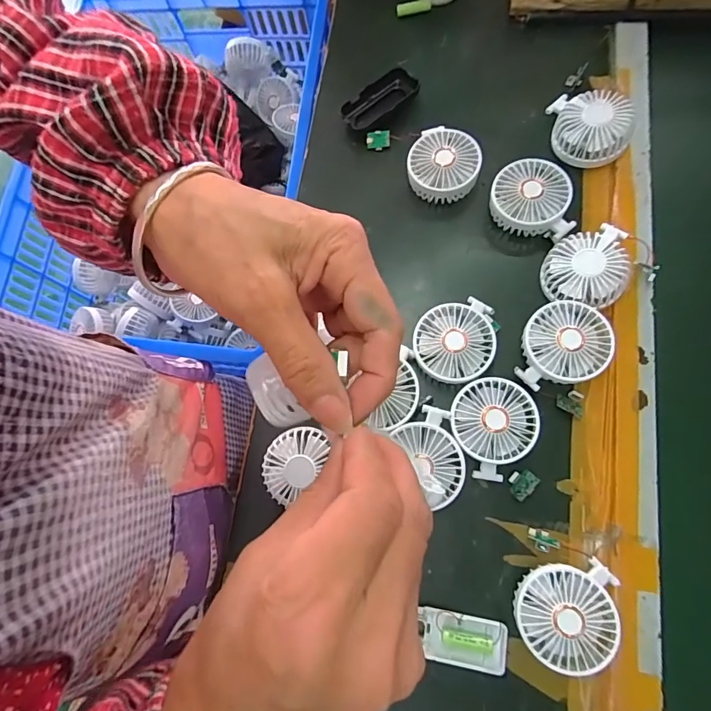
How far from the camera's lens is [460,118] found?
60.2cm

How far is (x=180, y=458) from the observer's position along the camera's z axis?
0.428 metres

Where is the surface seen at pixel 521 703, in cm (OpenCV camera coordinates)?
(16.2, 34.0, 44.5)

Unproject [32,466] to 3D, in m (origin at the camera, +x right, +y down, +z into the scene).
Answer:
(-0.184, 0.063, 0.248)

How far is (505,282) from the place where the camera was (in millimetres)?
537

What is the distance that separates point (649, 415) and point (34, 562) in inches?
20.94

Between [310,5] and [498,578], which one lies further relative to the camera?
[310,5]

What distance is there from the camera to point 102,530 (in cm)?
28.2

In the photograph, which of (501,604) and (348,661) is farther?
(501,604)

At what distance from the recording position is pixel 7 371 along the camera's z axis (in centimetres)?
21.5

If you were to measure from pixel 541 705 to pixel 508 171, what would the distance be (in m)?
0.561

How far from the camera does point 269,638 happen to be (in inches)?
4.56

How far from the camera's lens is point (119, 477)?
12.37 inches

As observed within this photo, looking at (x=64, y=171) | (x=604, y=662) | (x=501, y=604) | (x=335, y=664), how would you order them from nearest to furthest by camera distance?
(x=335, y=664)
(x=64, y=171)
(x=604, y=662)
(x=501, y=604)

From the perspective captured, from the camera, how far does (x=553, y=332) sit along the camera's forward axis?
473 millimetres

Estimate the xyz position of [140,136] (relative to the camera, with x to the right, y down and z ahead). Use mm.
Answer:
(-85, -86, 169)

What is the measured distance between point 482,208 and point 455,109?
0.169 metres

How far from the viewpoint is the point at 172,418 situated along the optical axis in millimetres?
438

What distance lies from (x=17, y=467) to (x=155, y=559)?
16.4cm

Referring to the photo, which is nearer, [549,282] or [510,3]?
[549,282]

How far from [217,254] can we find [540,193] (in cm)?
45.1

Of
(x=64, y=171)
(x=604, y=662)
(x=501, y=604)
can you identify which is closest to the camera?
(x=64, y=171)

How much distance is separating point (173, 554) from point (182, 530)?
0.020m
